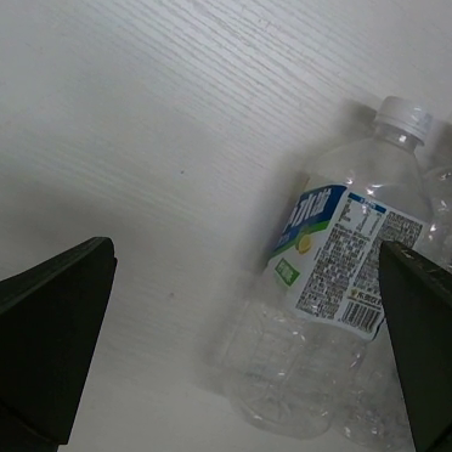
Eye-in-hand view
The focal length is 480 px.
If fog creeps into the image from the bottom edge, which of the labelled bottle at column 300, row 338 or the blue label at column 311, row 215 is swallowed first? the labelled bottle
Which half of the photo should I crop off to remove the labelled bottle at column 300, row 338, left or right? right
